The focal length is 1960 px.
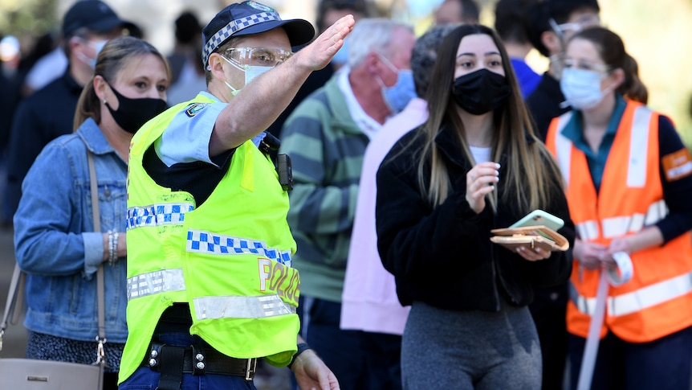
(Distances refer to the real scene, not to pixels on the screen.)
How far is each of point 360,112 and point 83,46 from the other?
1994 millimetres

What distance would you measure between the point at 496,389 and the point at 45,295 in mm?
1901

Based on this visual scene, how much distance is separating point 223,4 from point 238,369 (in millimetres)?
25740

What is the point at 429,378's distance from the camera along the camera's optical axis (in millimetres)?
7859

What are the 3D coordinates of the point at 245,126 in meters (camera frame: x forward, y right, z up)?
(5.29, -0.27, 0.18)

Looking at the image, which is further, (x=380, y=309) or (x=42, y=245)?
(x=380, y=309)

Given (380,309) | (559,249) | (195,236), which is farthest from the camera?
(380,309)

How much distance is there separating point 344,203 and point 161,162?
472 centimetres

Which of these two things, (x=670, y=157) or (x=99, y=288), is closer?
(x=99, y=288)

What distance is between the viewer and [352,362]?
1072cm

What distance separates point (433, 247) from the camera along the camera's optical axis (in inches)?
296

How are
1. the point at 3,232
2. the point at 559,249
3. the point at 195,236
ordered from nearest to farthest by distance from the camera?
the point at 195,236
the point at 559,249
the point at 3,232

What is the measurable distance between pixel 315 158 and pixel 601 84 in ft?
5.23

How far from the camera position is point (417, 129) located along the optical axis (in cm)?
846

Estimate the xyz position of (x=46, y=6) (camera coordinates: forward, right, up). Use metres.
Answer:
(56.53, -8.63, 5.43)

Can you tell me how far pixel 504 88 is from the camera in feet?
27.3

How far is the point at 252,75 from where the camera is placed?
6.03 meters

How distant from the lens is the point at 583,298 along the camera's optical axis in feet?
32.8

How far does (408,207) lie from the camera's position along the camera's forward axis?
797 centimetres

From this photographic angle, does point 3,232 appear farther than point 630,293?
Yes

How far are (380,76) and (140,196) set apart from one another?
550 centimetres

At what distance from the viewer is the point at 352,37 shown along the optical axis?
1162cm

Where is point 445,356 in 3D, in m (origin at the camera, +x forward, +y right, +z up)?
(7.84, 0.40, -0.64)
